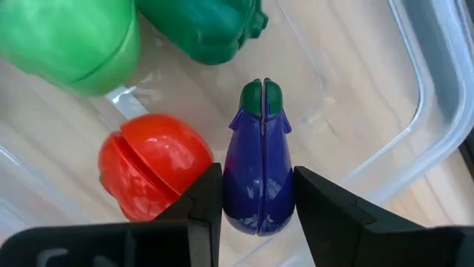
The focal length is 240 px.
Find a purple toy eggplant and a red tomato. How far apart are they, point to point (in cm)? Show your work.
Purple toy eggplant: at (259, 159), depth ≈ 9.6 cm
Red tomato: at (152, 174), depth ≈ 9.9 cm
Offset in the image plane ≈ 4.5 cm
Depth offset = 9.9 − 9.6 = 0.3 cm
Straight-line distance = √(offset in the image plane² + depth offset²) = √(4.5² + 0.3²) = 4.5 cm
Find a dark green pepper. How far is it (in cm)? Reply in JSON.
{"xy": [211, 26], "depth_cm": 10.1}
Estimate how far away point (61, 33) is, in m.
0.09
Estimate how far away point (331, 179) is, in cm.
18.3
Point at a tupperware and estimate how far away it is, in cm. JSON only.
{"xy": [433, 111], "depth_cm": 18.3}
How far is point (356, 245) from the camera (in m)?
0.06
